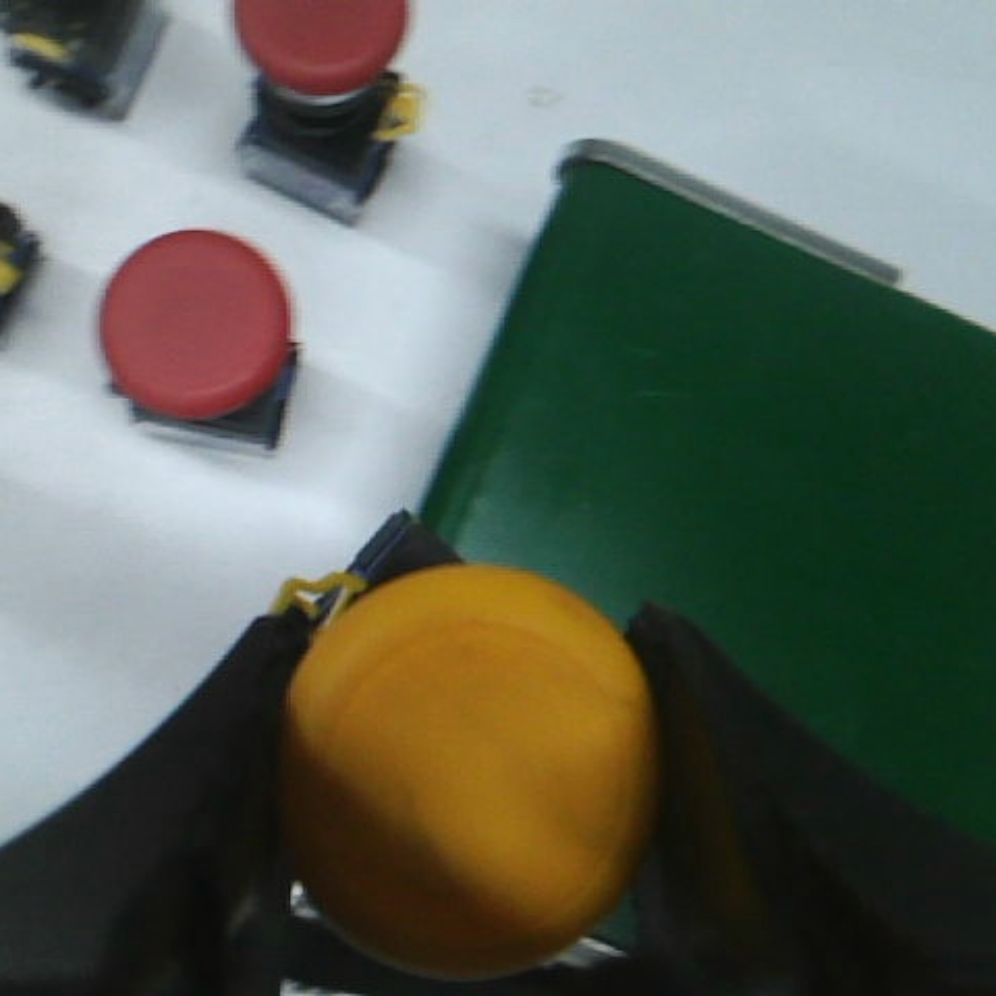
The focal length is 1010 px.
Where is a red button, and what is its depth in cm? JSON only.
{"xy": [196, 306], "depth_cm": 20.4}
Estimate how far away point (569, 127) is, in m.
0.305
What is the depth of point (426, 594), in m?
0.105
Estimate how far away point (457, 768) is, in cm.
9.7
